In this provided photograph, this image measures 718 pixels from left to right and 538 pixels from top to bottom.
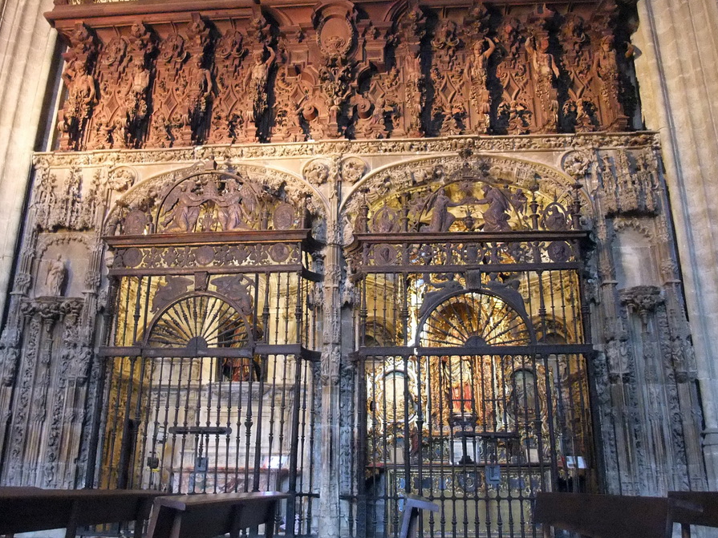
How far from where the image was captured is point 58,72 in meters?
10.6

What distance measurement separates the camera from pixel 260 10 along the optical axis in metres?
10.0

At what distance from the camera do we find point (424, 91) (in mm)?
9846

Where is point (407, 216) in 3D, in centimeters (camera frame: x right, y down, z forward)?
(65, -71, 876)

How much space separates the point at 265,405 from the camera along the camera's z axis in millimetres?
12389

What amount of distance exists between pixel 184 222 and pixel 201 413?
4771 millimetres

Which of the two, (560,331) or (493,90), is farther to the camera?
(560,331)

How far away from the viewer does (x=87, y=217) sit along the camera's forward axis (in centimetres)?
930

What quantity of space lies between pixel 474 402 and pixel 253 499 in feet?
12.9

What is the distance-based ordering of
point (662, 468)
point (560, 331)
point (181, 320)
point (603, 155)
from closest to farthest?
point (662, 468) → point (603, 155) → point (181, 320) → point (560, 331)

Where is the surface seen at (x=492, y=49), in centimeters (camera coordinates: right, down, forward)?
(204, -337, 990)

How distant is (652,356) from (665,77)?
13.3 ft

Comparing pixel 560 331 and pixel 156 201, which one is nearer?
pixel 156 201

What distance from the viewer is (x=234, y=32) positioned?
10.4 metres

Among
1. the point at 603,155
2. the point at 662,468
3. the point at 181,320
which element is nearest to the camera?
the point at 662,468

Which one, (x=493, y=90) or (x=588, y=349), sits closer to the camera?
(x=588, y=349)

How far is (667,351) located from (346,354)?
3966 millimetres

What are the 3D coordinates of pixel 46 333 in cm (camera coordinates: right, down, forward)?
(-426, 88, 875)

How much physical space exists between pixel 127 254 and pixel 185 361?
4.24m

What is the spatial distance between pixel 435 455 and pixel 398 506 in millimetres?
2867

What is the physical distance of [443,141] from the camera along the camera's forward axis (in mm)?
9400

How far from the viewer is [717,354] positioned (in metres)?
7.77

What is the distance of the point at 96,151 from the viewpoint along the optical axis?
9.70m
